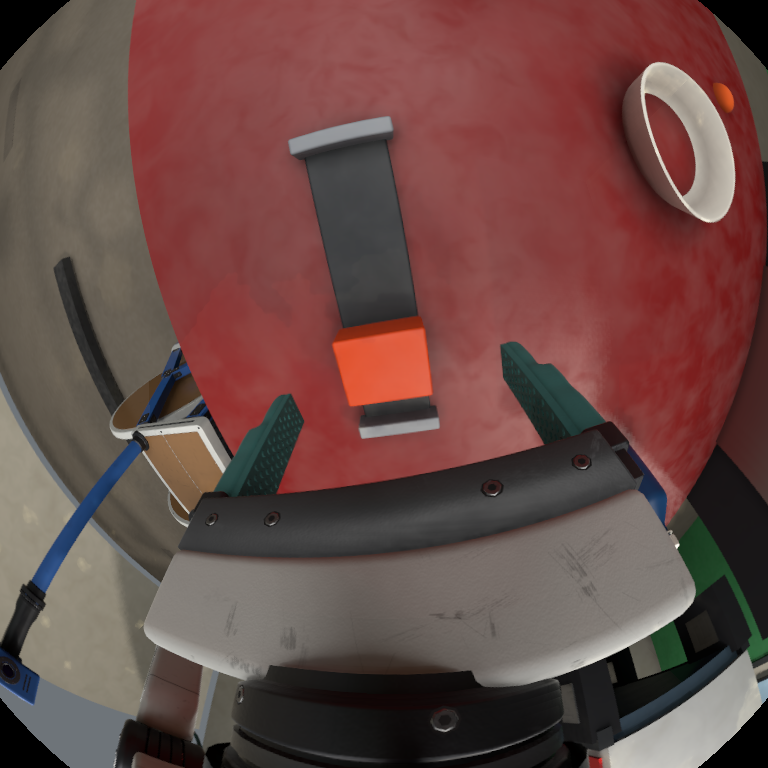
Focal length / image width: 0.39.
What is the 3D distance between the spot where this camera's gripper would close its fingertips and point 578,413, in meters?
0.09

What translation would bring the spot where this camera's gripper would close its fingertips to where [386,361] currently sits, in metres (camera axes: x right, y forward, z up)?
(-0.005, 0.033, 0.015)

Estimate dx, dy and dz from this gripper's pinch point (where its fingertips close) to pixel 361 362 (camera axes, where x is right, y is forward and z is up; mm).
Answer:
(-20, 34, 14)

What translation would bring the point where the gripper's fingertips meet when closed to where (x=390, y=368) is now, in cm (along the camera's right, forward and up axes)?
(-0.2, 3.5, 1.0)

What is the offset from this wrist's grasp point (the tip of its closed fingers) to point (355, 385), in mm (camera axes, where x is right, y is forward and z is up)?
(-25, 42, 0)

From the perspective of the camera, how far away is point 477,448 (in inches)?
10.54

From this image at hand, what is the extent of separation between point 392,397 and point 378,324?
49 millimetres

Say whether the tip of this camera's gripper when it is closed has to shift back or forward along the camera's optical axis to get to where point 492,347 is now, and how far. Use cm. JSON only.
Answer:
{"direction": "forward", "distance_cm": 6.6}

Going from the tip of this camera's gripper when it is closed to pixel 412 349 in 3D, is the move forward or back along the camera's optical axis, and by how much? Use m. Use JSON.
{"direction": "forward", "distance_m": 0.028}

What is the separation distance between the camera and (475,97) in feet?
0.42

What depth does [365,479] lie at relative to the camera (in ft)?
0.95

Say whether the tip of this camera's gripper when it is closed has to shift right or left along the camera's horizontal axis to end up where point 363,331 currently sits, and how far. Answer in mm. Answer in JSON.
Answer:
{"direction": "left", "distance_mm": 19}

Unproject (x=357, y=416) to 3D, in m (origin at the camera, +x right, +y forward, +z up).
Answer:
(-0.023, 0.253, -0.028)

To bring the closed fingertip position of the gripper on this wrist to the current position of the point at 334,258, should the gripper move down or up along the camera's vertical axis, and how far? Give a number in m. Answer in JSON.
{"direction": "up", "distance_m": 0.085}

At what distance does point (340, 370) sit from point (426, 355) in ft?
0.18

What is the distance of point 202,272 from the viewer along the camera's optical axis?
0.632 ft

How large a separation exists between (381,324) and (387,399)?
0.05m

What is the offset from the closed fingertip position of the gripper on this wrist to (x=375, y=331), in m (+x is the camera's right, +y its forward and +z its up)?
(-0.011, 0.031, 0.033)

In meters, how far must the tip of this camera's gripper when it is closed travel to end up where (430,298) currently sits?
0.08

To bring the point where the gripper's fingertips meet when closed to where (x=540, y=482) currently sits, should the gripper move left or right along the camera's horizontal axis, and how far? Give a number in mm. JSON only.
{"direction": "right", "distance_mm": 25}
